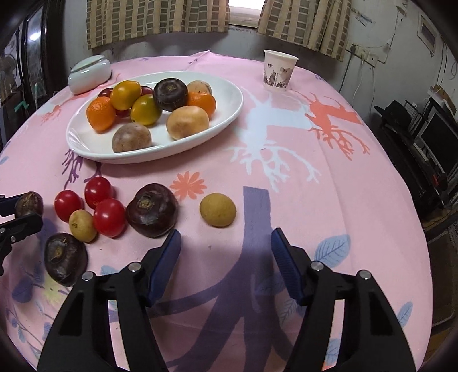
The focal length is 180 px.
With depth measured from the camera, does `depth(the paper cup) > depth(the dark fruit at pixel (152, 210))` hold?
Yes.
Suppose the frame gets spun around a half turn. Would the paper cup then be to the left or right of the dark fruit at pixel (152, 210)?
Left.
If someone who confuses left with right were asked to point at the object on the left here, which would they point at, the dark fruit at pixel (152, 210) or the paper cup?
The paper cup.
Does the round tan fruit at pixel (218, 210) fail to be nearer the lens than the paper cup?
No.
